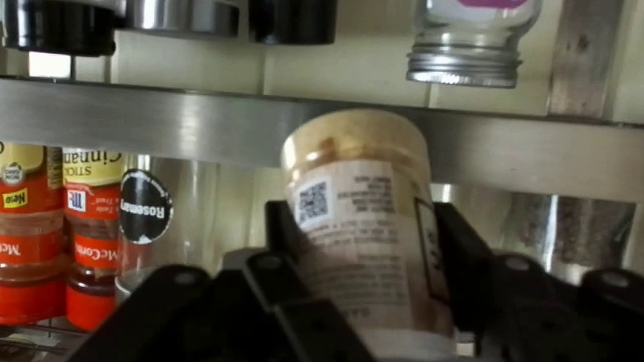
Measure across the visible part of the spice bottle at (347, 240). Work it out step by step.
Real span ≈ 3.7 cm
Edges: (299, 248), (435, 227)
Span in pixels = √((435 − 299)² + (248 − 227)²) = 138 px
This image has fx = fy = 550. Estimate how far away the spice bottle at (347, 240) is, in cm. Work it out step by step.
Depth = focal length × real span ÷ span in pixels = 550 × 3.7 ÷ 138 = 14.7 cm
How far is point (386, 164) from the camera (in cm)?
15.0
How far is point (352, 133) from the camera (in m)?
0.152
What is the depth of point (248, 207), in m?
0.297
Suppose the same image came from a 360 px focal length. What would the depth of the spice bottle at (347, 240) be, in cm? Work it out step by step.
Depth = focal length × real span ÷ span in pixels = 360 × 3.7 ÷ 138 = 9.7 cm
